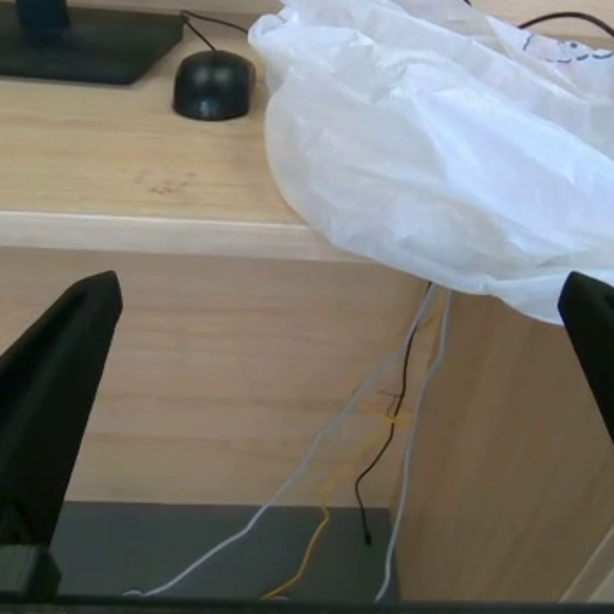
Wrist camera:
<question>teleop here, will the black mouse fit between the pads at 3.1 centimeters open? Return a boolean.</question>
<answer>False</answer>
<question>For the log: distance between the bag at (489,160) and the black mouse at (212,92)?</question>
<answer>Around 21.2 centimeters.</answer>
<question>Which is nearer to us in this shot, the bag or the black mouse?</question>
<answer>The bag.</answer>
